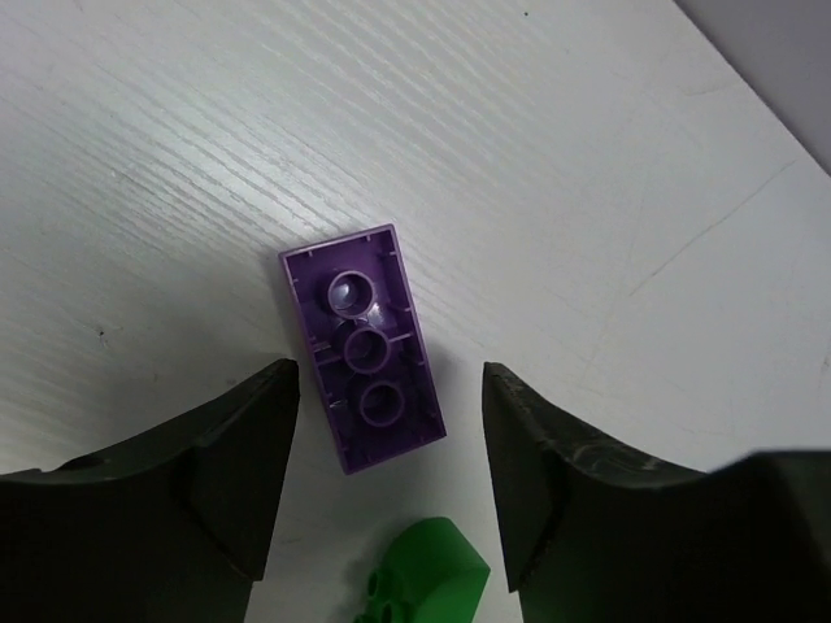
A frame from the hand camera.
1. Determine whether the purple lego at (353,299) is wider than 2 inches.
No.
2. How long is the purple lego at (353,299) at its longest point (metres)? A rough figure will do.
I make the purple lego at (353,299) about 0.06 metres.
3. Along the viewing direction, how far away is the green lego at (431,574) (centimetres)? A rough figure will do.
15 centimetres.
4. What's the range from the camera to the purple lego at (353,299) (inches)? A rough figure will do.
Roughly 6 inches.
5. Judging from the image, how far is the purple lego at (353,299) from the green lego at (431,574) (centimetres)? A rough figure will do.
Roughly 8 centimetres in a straight line.
